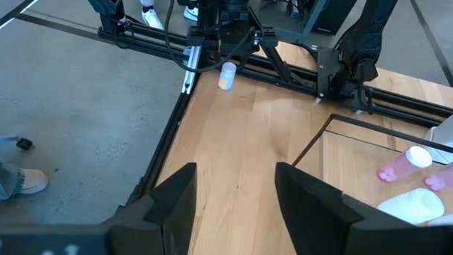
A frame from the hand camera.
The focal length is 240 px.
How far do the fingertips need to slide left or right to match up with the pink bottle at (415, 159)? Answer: Looks like 9.1 in to the right.
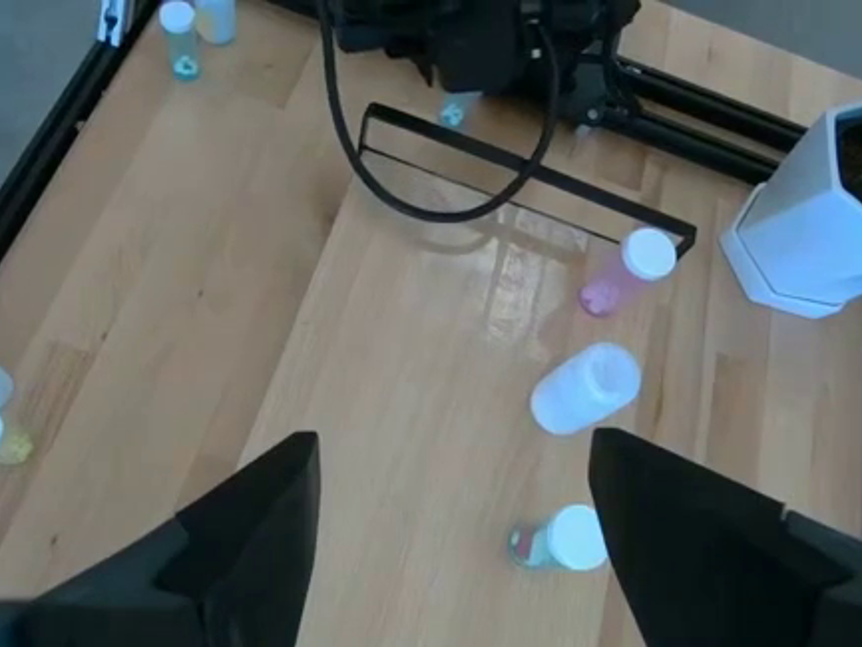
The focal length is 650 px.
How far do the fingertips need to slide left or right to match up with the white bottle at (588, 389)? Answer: Looks like 3.1 in to the right.
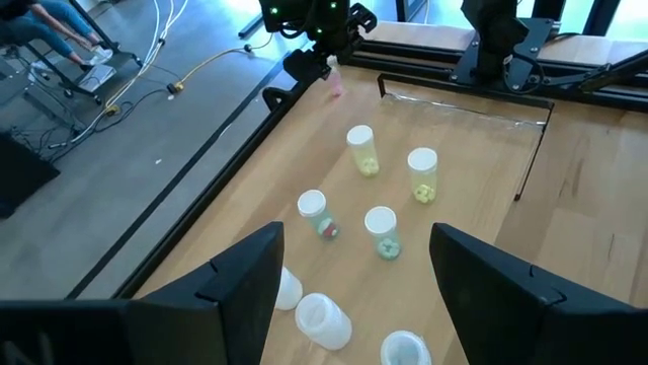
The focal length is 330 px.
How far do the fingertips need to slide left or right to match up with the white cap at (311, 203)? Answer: Looks like 1.0 in to the left.
